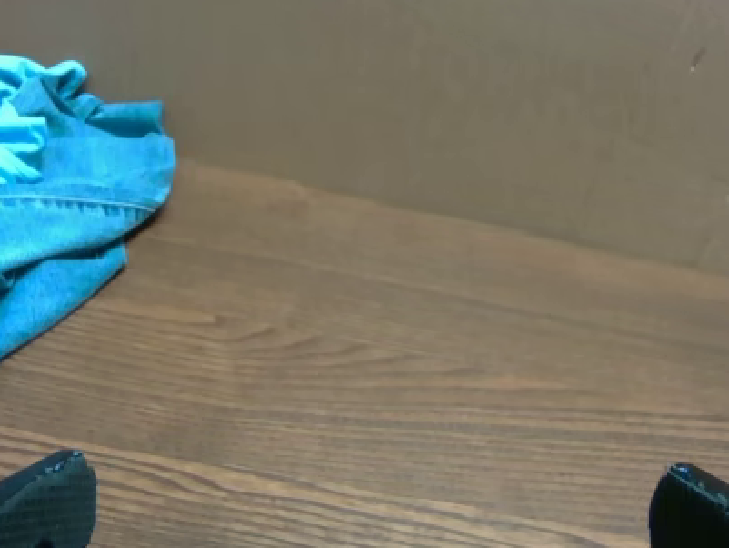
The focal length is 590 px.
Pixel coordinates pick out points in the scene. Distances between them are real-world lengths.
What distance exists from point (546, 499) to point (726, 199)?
0.449 m

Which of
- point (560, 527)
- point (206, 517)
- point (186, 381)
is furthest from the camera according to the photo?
point (186, 381)

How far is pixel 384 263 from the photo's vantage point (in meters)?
0.507

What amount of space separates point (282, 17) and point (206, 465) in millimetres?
411

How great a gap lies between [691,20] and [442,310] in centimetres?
35.7

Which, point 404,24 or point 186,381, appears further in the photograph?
point 404,24

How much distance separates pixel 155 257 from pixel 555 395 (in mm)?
304

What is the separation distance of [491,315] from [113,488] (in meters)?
0.300

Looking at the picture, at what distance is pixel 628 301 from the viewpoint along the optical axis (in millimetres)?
540

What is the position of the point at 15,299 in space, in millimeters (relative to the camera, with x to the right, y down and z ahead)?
(-203, 15, 346)

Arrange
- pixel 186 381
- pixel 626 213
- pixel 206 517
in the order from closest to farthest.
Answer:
pixel 206 517, pixel 186 381, pixel 626 213

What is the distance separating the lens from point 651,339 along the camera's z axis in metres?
0.489

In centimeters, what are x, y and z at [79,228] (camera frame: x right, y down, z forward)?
(-19.0, -3.0, 39.7)

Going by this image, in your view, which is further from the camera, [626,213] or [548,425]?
[626,213]

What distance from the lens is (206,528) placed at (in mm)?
265

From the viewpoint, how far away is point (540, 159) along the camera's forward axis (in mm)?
594

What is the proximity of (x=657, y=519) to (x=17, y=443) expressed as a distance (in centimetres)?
28.7

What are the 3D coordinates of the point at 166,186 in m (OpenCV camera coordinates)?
(-0.165, -0.073, 0.497)

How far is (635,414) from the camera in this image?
0.397 meters

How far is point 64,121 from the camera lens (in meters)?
0.515

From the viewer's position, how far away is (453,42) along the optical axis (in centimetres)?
54.4

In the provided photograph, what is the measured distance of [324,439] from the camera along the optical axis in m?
0.323

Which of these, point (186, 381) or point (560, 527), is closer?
point (560, 527)
